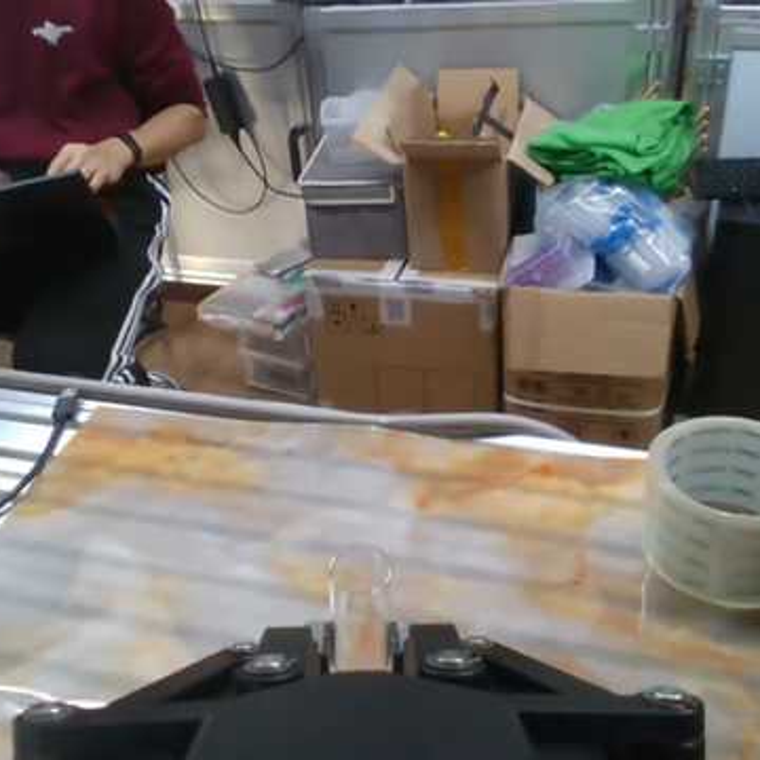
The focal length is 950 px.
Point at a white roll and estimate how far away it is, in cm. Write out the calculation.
Location: (731, 465)
Edges: (706, 601), (737, 418)
Apparent size = √((737 − 706)² + (601 − 418)²) = 186 px
Actual size ≈ 10.9 cm
Depth = focal length × actual size ÷ apparent size = 950 × 10.9 ÷ 186 = 55.7 cm
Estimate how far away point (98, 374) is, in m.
1.424
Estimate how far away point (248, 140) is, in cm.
221.0
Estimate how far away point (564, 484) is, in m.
0.620
